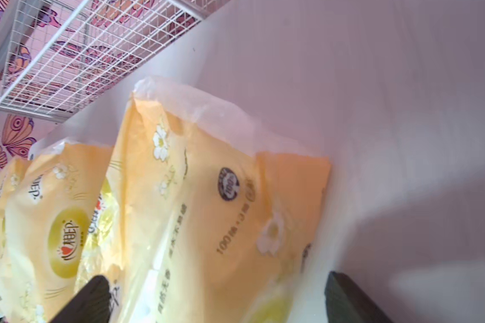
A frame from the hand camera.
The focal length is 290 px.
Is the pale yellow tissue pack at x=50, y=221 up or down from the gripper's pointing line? down
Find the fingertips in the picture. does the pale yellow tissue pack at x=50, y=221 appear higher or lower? higher
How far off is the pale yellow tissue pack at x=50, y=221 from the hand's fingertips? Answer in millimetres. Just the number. 136
